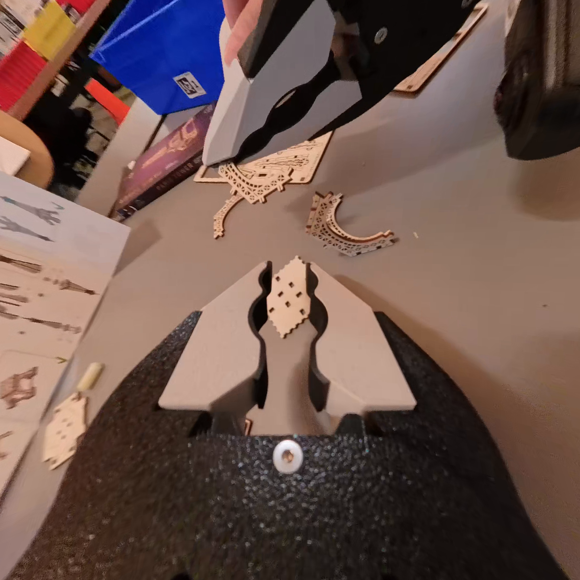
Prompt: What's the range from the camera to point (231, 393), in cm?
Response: 6.6 cm

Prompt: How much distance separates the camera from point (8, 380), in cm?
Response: 24.9 cm

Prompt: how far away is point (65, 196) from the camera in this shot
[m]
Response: 1.990 m

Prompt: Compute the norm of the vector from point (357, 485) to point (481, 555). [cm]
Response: 2.0 cm

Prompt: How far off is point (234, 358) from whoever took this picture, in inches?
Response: 3.0 in

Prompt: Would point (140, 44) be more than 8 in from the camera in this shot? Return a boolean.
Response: true

